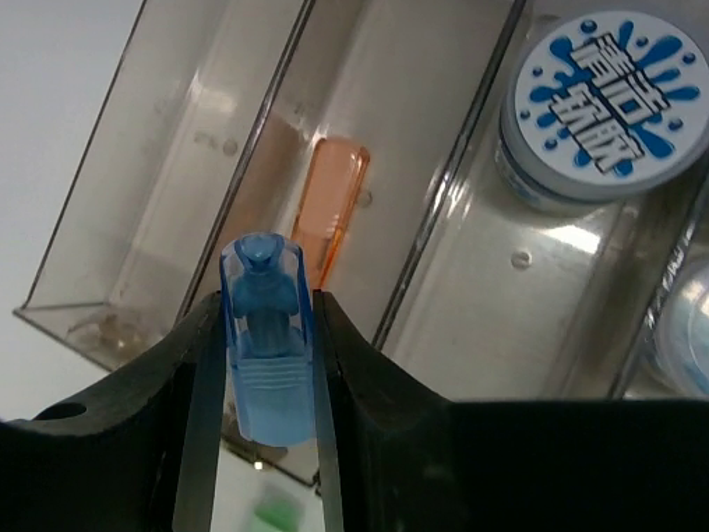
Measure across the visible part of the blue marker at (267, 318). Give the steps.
Real span ≈ 5.6 cm
Opposite edges: (263, 234), (274, 446)
Span in pixels = sqrt((274 - 263)^2 + (446 - 234)^2) = 212 px
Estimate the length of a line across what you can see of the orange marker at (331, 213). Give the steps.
Real span ≈ 2.5 cm
Opposite edges: (299, 204), (350, 219)
Span in pixels = sqrt((350 - 299)^2 + (219 - 204)^2) = 53 px
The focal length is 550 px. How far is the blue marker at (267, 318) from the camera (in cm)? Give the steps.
Distance from the camera = focal length * real span / span in pixels = 550 * 5.6 / 212 = 14.5 cm
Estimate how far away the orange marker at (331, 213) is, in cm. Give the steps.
Distance from the camera = focal length * real span / span in pixels = 550 * 2.5 / 53 = 25.9 cm
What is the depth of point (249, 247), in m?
0.139
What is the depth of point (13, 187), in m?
0.346
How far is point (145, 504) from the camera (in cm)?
6.3
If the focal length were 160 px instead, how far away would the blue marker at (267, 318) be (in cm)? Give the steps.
Distance from the camera = focal length * real span / span in pixels = 160 * 5.6 / 212 = 4.2 cm
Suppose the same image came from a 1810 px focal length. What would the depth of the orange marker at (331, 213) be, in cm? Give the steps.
Distance from the camera = focal length * real span / span in pixels = 1810 * 2.5 / 53 = 85.4 cm
